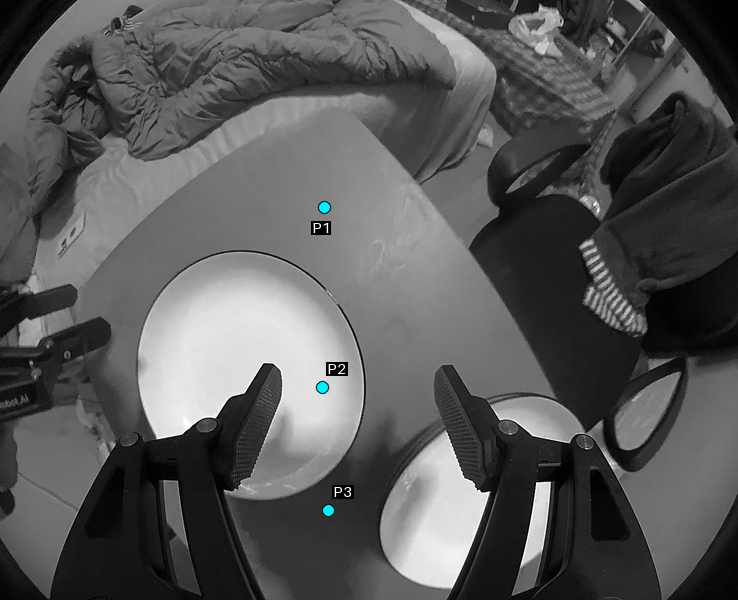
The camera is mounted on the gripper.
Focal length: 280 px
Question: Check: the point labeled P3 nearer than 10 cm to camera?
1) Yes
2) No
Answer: 2

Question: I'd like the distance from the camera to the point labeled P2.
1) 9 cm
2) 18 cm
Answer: 2

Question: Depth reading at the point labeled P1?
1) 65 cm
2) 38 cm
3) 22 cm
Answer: 3

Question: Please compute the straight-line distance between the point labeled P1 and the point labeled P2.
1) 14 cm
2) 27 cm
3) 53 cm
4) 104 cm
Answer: 1

